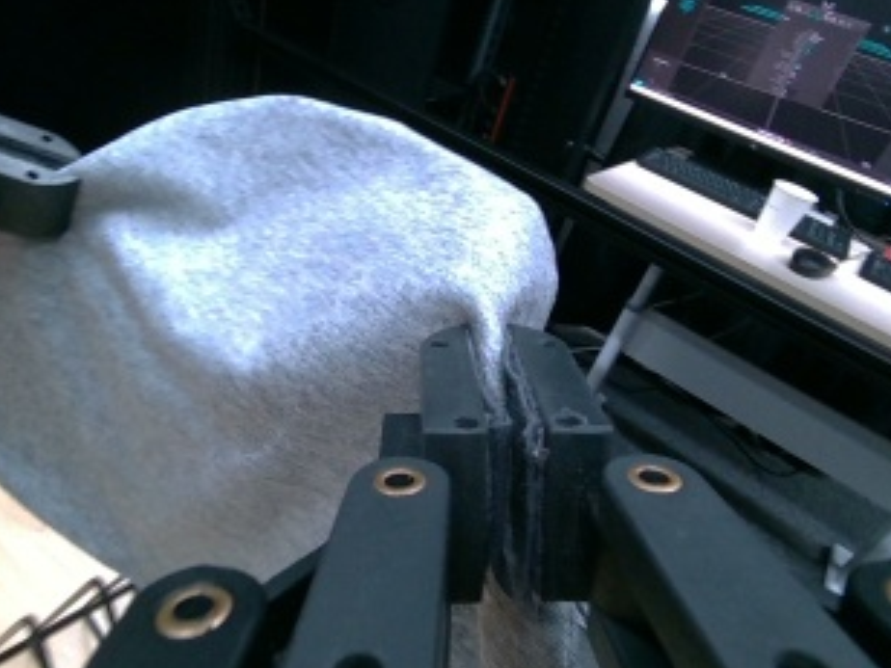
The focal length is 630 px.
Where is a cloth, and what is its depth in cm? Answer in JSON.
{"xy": [241, 305], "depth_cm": 17.2}
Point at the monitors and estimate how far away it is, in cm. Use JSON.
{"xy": [834, 76], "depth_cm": 120.0}
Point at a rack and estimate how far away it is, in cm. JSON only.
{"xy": [50, 626], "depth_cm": 37.8}
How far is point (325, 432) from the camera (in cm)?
16.3
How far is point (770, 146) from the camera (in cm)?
129.2
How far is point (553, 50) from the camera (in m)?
1.777
